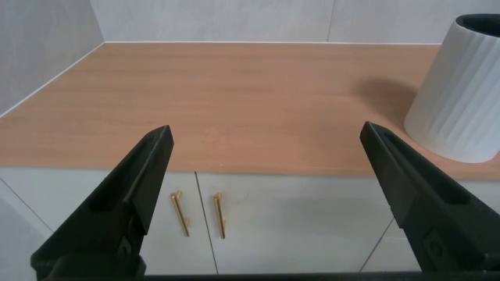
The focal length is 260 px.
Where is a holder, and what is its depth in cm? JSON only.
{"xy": [461, 94], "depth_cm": 39.3}
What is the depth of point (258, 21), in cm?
88.1
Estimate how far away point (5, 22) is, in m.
0.575
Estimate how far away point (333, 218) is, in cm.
56.3
